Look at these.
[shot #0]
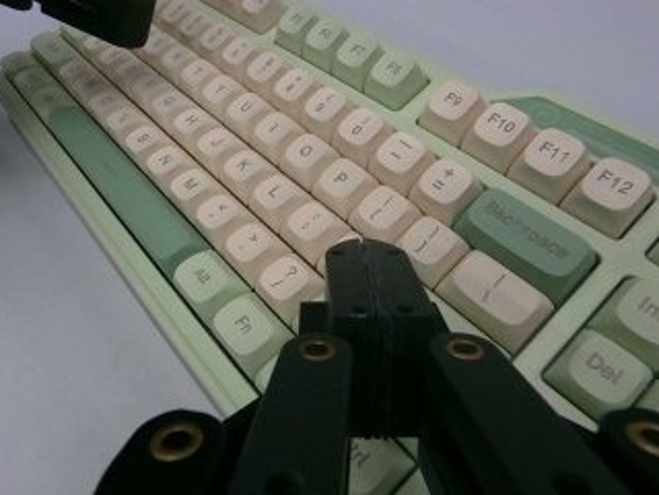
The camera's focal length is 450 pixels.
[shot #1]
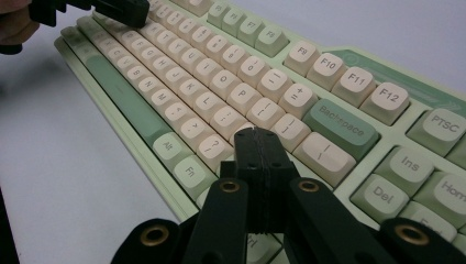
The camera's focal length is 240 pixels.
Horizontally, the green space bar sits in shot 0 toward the left.
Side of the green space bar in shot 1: left.
